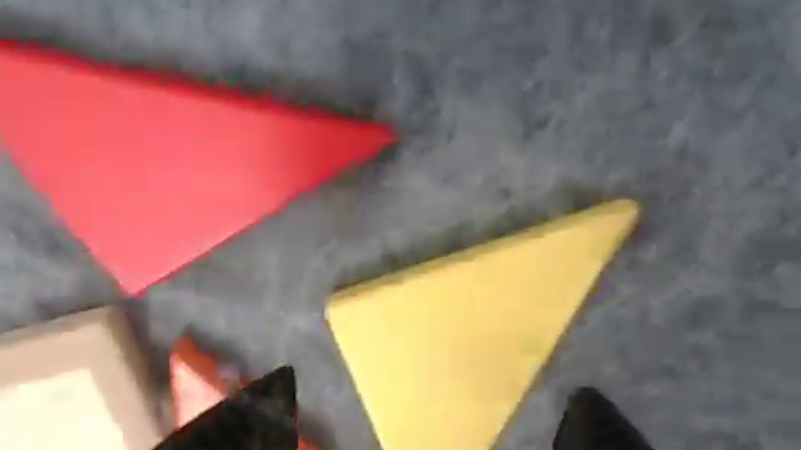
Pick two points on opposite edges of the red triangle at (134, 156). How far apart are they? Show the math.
Real size ≈ 4.4 cm
Opposite edges: (109, 272), (153, 73)
Size in the image = √((153 - 109)² + (272 - 73)²) = 204 px
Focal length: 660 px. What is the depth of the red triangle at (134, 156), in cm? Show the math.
Distance from the camera = focal length · real size / size in the image = 660 · 4.4 / 204 = 14.2 cm
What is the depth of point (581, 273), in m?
0.14
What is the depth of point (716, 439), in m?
0.17
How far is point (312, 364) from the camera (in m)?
0.17
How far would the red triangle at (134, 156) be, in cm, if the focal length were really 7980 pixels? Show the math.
Distance from the camera = focal length · real size / size in the image = 7980 · 4.4 / 204 = 172.1 cm
